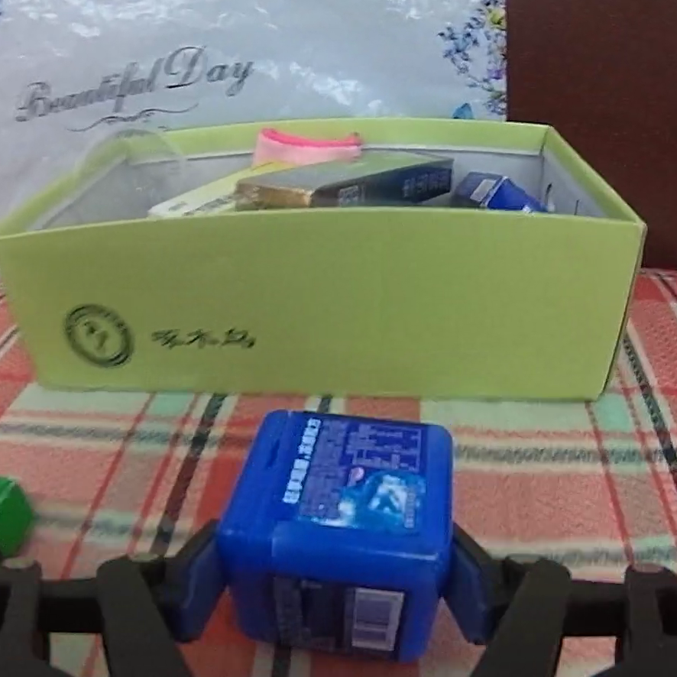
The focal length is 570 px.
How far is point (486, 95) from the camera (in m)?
0.30
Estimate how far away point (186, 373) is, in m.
0.25
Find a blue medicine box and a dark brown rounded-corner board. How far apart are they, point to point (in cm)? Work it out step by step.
Blue medicine box: at (334, 532), depth: about 11.7 cm
Dark brown rounded-corner board: at (643, 42), depth: about 26.2 cm
Difference across the image: about 31.5 cm
Depth difference = 26.2 - 11.7 = 14.5 cm
Distance = sqrt(difference across the image^2 + depth difference^2) = sqrt(31.5^2 + 14.5^2) = 34.7 cm
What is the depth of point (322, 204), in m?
0.21
